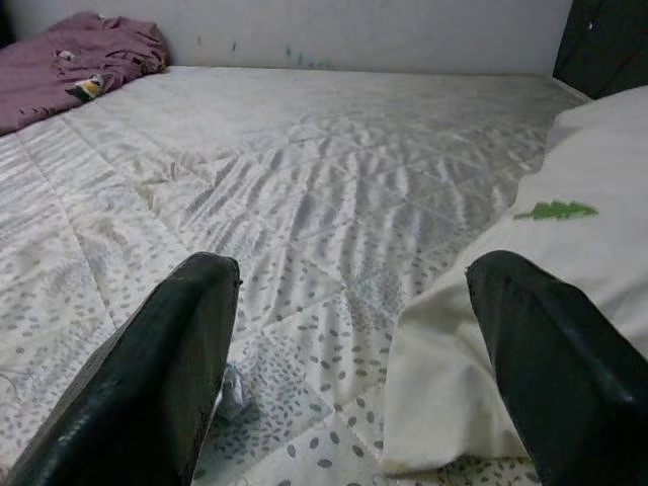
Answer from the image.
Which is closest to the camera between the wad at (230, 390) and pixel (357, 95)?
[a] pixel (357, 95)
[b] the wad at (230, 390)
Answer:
b
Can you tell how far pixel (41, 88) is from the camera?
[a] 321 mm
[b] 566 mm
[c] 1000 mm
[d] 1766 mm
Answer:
c
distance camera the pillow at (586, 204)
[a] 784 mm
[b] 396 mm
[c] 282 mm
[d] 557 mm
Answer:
c
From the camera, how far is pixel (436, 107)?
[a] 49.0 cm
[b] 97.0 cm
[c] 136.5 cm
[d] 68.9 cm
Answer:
b
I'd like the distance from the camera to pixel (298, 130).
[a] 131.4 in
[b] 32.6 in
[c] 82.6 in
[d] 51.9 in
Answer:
b
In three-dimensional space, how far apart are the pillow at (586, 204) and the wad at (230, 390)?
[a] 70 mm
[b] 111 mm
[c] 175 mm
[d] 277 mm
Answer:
d
